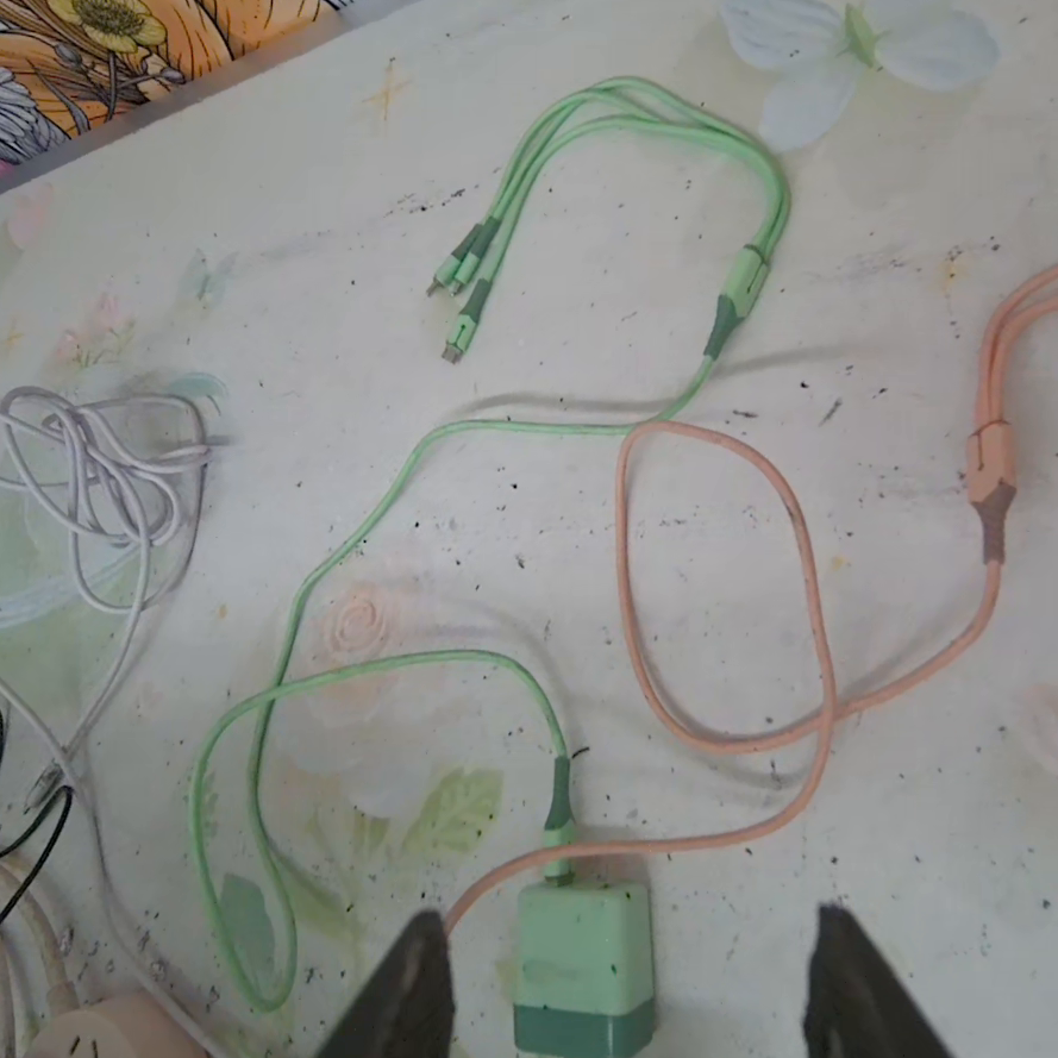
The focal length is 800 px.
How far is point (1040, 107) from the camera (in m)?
0.276
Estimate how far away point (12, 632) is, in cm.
46.8
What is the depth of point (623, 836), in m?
0.281
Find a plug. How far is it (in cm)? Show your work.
Position in the image: (582, 922)
Edge pixels: (516, 991), (654, 996)
Span in pixels = sqrt((654 - 516)^2 + (996 - 991)^2) = 138 px
Physical span ≈ 4.4 cm
Distance = focal length * physical span / span in pixels = 800 * 4.4 / 138 = 25.5 cm
